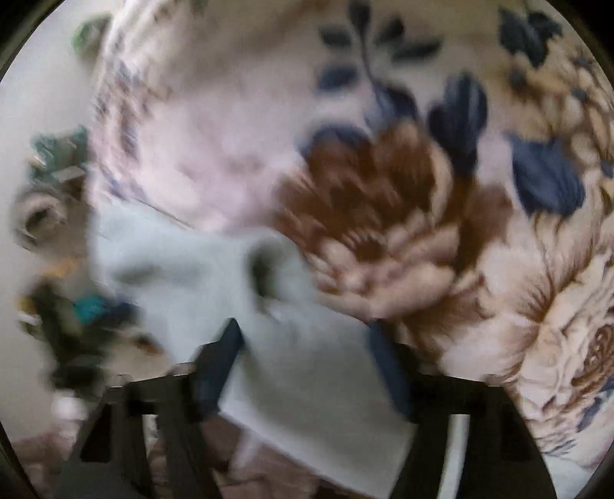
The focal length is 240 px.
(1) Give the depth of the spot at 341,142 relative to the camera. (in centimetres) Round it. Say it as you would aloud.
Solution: Eleven centimetres.
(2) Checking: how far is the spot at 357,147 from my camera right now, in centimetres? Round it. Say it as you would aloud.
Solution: Ten centimetres.
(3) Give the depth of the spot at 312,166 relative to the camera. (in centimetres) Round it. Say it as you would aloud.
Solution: Twelve centimetres.
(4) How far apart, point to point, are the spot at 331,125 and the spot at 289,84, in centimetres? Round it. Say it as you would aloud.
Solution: Four centimetres.
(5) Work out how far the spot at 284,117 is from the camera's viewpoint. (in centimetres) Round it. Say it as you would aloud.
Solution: Eleven centimetres.
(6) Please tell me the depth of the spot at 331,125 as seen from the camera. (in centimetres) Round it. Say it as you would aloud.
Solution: Ten centimetres.
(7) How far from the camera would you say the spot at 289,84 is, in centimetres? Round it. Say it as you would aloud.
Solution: Ten centimetres.
